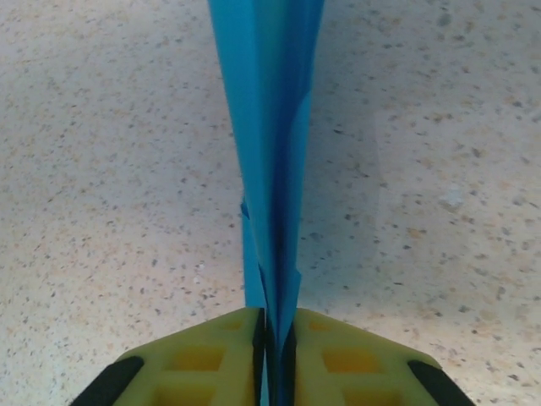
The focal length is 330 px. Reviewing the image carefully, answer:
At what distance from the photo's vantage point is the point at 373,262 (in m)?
0.136

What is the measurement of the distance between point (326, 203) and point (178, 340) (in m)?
0.092

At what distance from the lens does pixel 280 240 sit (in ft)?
0.261

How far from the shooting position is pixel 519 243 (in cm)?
11.6

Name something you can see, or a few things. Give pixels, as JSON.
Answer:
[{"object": "paper plane", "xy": [272, 127]}]

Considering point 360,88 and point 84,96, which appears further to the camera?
point 84,96

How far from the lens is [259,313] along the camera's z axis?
8.5 cm

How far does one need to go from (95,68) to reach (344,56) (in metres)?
0.161

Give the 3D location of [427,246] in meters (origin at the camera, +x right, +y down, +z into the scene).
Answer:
(0.061, 0.017, 0.128)

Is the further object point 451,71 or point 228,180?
point 228,180

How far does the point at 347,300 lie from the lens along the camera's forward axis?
5.51 inches

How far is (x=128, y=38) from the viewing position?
0.199m

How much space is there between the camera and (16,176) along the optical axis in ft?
0.792

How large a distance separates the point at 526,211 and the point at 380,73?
0.076 metres

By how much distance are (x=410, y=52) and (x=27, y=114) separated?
0.845 ft

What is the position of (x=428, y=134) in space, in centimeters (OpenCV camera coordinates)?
(6.2, -2.7, 13.0)

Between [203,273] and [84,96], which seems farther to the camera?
[84,96]

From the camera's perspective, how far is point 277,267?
0.079 m
